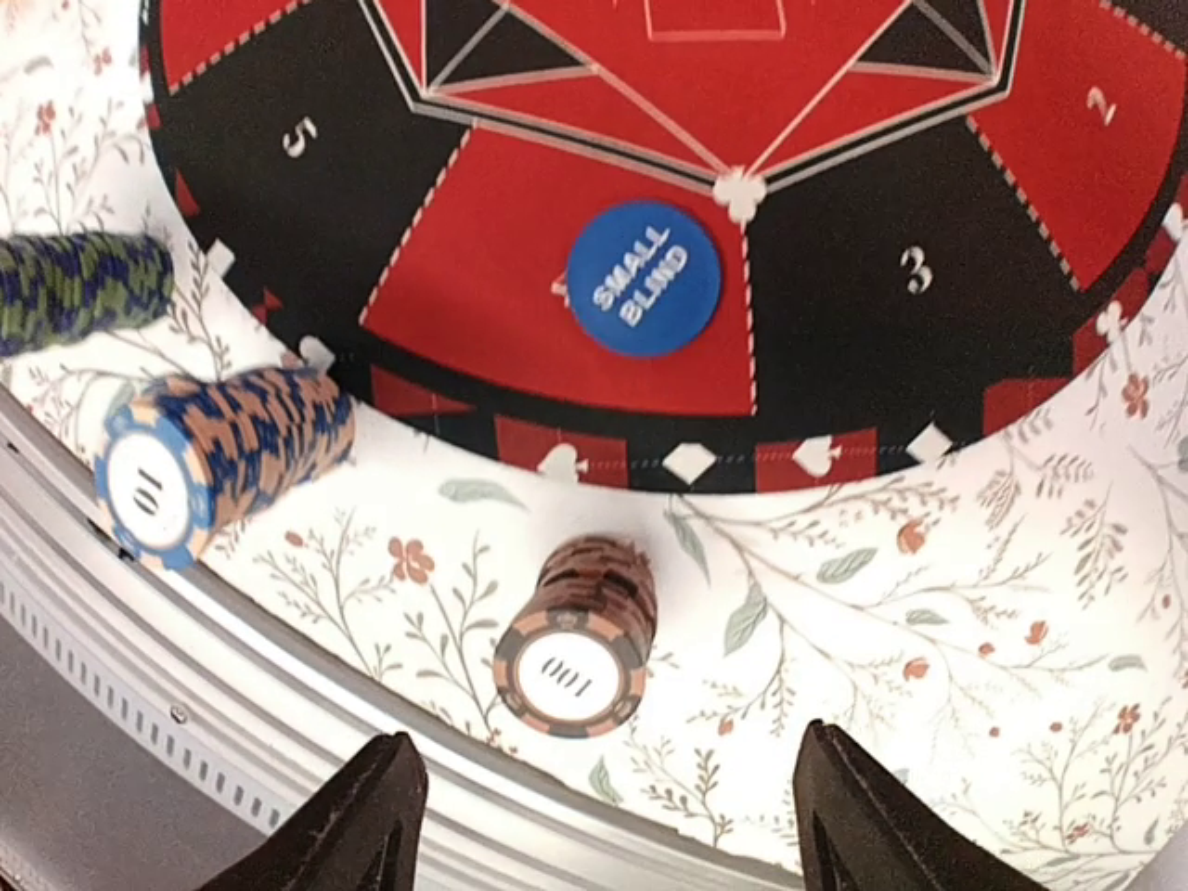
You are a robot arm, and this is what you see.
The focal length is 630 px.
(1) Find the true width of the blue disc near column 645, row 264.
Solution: ~4.8 centimeters
